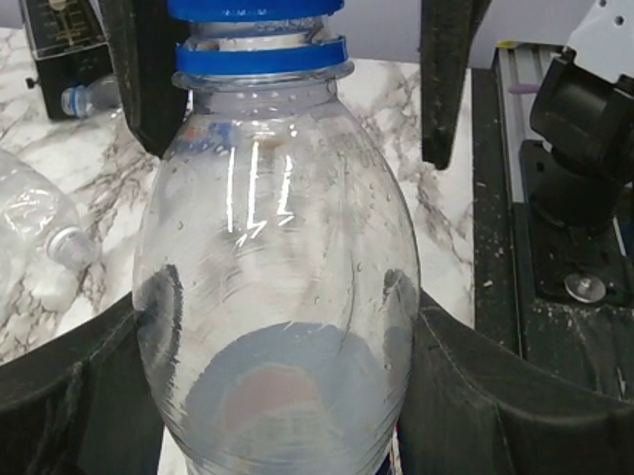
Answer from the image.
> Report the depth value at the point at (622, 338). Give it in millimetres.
420 millimetres
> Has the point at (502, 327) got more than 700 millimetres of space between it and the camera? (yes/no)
no
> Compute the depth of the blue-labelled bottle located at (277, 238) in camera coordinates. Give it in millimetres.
96 millimetres
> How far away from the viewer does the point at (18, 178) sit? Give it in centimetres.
45.2 centimetres
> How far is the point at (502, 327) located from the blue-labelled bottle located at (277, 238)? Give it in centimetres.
37.9 centimetres
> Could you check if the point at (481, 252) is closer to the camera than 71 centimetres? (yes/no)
yes
